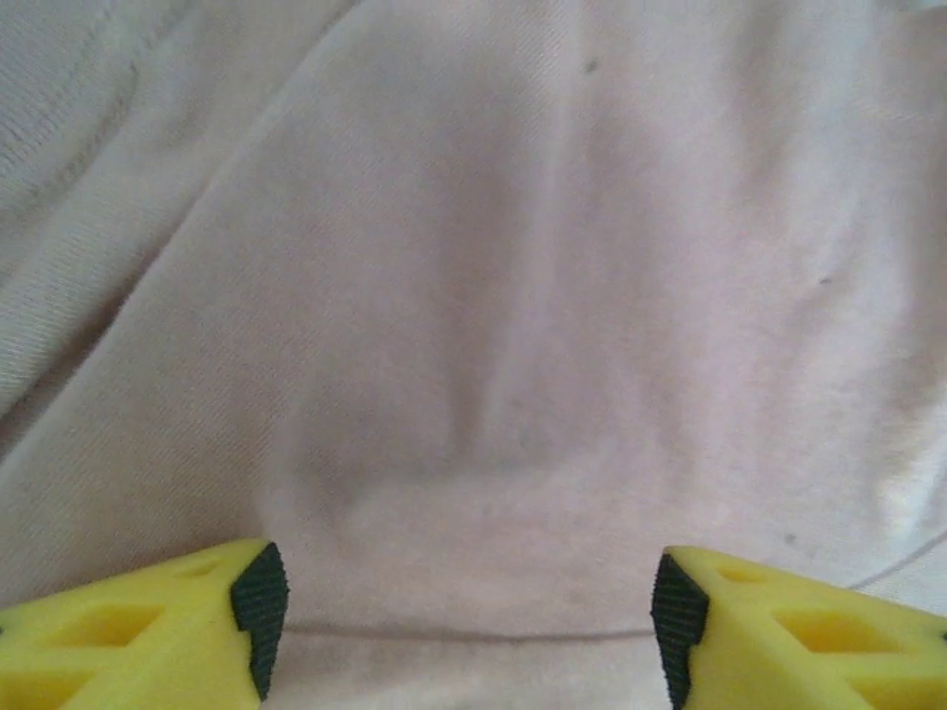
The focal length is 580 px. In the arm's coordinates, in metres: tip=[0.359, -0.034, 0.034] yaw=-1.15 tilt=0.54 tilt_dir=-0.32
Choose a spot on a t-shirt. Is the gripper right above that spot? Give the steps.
T-shirt: at (475, 302)
Spot straight below the gripper: (424, 525)
Offset right in the picture: about 0.011 m
Offset up in the picture: about 0.043 m
Picture right, in the arm's axes = (cos(yaw), sin(yaw)) = (cos(-1.15), sin(-1.15)) = (0.408, -0.913)
Picture up, in the arm's axes = (-sin(yaw), cos(yaw)) = (0.913, 0.408)
Move = offset right * picture right + offset up * picture up = 0.011 * (0.408, -0.913) + 0.043 * (0.913, 0.408) = (0.044, 0.008) m
Target = tip + move = (0.359, -0.034) + (0.044, 0.008) = (0.403, -0.026) m
Distance to move = sqrt(0.044^2 + 0.008^2) = 0.045 m
Lined up (within 0.02 m)? 0.045 >= 0.02, so no
